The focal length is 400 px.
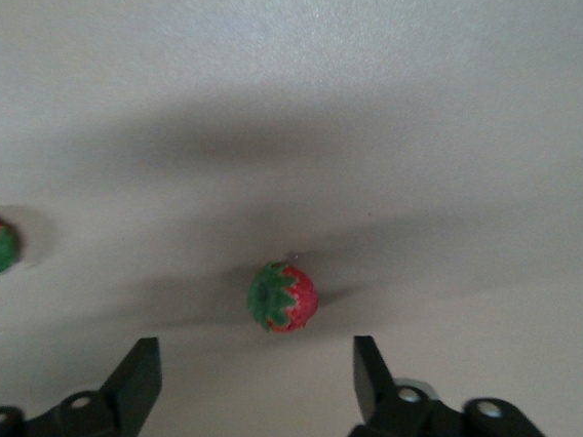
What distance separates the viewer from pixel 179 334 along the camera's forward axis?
21.4 centimetres

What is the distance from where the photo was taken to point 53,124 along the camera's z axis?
17.6 cm

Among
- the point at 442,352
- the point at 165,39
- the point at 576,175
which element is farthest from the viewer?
the point at 442,352

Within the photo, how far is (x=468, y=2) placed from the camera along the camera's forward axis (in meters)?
0.165

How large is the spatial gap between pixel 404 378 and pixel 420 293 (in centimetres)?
5.4

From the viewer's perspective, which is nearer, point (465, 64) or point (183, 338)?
point (465, 64)

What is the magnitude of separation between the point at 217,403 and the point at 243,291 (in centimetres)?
7.5

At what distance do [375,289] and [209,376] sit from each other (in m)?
0.104

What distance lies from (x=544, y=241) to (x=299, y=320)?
0.131 metres

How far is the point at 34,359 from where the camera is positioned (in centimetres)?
21.6

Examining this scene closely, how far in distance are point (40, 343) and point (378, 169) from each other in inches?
7.91

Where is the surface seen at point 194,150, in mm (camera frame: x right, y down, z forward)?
(-45, -32, 182)

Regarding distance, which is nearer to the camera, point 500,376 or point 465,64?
point 465,64

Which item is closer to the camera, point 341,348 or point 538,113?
point 538,113

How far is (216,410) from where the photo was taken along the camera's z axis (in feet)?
0.757

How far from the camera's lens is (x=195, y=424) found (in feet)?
0.767

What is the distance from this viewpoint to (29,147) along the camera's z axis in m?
0.179

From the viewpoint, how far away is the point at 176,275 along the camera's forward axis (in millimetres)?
202

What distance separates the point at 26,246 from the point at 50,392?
0.294 feet

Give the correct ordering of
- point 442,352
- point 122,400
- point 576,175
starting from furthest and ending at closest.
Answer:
point 442,352 → point 576,175 → point 122,400

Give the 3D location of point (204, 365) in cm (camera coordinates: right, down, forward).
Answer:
(-4.8, 8.2, 22.1)

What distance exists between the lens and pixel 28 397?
0.224 metres

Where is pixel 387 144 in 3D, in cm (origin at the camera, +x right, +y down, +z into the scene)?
(4.4, -3.4, 18.4)
